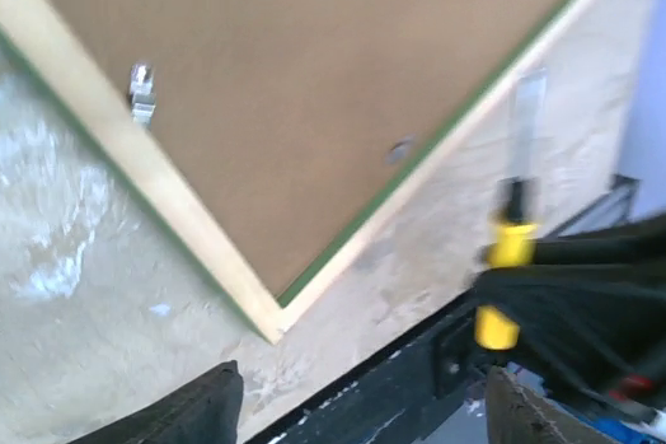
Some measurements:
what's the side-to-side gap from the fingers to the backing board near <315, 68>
Approximately 2.6 centimeters to the left.
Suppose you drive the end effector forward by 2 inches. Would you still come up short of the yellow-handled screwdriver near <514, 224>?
yep
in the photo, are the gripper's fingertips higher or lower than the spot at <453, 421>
In the photo, the gripper's fingertips appear higher than the spot at <453, 421>.
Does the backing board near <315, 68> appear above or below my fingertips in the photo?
In the photo, the backing board near <315, 68> is above the fingertips.
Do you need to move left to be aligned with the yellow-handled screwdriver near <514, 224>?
nope
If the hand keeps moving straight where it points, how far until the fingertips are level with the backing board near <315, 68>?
Around 14.8 centimeters to go.
